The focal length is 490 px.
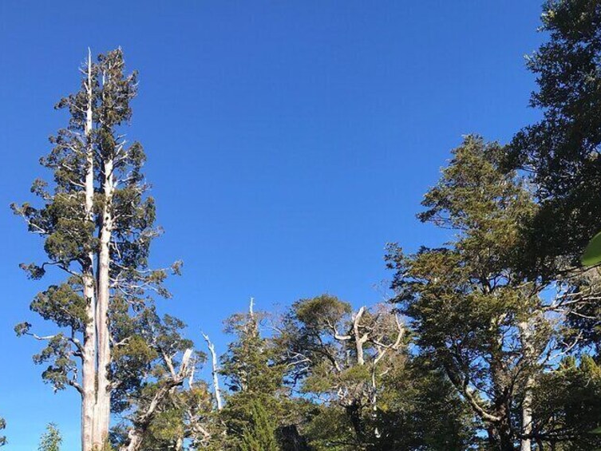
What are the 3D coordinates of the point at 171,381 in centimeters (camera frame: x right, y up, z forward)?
(-294, -358, 1124)

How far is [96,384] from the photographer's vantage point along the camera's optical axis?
13367 millimetres

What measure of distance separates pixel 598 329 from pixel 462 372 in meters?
5.28

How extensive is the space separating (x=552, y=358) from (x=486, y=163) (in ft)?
16.7

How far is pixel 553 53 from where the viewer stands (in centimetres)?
814

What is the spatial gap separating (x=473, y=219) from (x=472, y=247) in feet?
2.88

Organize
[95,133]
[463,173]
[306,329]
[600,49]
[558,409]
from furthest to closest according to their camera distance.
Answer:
[306,329], [95,133], [463,173], [558,409], [600,49]

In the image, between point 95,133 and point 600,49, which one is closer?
point 600,49

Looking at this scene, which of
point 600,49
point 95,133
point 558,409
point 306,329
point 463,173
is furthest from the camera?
point 306,329

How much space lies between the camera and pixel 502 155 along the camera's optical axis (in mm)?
9986

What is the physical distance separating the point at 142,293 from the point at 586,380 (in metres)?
12.1

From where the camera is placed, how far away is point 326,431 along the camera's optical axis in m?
16.9

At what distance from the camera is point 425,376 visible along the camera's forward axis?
12.9 metres

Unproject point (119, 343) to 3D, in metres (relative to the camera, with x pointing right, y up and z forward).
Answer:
(-5.43, -3.54, 14.72)

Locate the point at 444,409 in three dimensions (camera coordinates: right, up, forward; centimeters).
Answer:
(348, -447, 1202)

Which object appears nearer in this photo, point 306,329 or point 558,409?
point 558,409

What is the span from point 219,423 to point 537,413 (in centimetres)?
1175

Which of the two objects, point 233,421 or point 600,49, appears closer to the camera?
point 600,49

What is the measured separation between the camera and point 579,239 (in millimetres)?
7559

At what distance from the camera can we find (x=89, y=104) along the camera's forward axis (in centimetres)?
1638

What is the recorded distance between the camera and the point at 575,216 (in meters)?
7.46

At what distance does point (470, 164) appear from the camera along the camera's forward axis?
12694 millimetres

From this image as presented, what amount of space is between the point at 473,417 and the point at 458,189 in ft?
18.2
